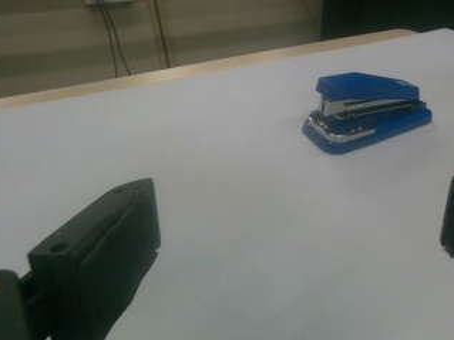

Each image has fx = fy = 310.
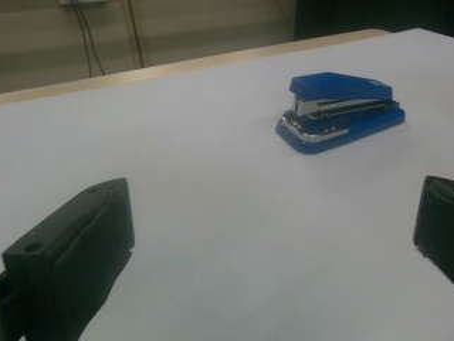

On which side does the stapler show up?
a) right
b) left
a) right
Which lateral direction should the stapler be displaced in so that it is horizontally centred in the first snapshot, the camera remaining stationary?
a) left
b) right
a) left
